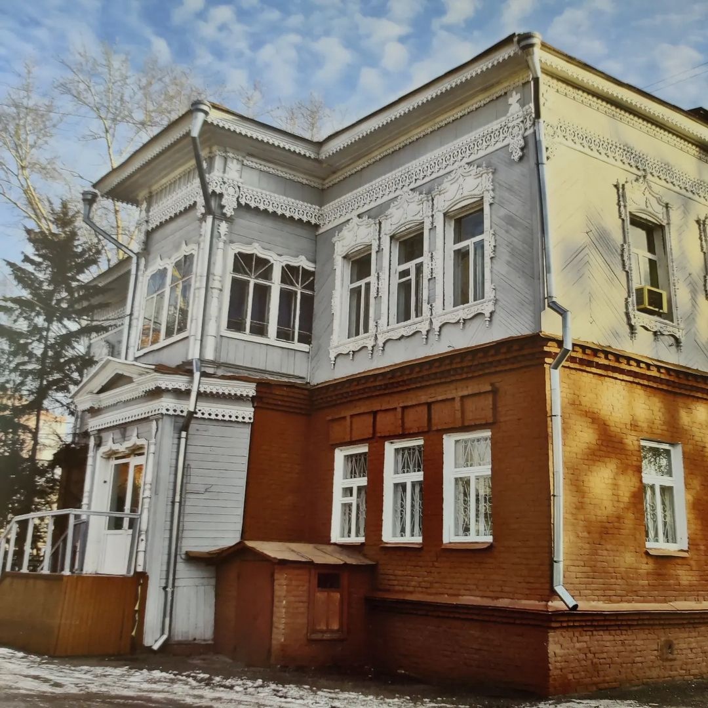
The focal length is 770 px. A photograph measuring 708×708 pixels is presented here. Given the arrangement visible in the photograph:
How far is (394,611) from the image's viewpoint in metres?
10.5

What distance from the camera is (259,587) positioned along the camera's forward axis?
10.4m

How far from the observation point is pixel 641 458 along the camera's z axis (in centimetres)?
1015

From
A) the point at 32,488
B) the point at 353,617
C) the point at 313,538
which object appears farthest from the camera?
the point at 32,488

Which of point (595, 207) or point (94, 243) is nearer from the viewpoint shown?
point (595, 207)

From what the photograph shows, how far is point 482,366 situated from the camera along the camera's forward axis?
10180 millimetres

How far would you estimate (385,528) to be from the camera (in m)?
11.2

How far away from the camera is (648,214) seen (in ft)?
37.5

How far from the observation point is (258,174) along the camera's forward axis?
535 inches

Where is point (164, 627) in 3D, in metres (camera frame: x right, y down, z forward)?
(-2.70, 3.91, 11.00)

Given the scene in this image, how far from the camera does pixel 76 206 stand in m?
23.1

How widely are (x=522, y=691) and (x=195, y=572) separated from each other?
17.1 ft

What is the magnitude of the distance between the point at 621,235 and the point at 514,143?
2004 mm

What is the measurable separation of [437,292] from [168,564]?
5613 millimetres

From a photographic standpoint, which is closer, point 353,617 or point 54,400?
point 353,617

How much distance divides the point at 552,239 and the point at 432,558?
4499 mm

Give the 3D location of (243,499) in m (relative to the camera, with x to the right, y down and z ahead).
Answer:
(-1.75, 2.30, 12.23)

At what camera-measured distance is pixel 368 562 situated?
1095cm

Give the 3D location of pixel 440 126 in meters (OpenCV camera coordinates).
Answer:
(1.35, -3.52, 11.94)

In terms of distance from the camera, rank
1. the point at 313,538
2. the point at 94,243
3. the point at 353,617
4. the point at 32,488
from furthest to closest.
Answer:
the point at 94,243 → the point at 32,488 → the point at 313,538 → the point at 353,617

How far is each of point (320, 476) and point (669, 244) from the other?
21.3 feet

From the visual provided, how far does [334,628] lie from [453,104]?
7.77 m

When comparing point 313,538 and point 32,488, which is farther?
point 32,488
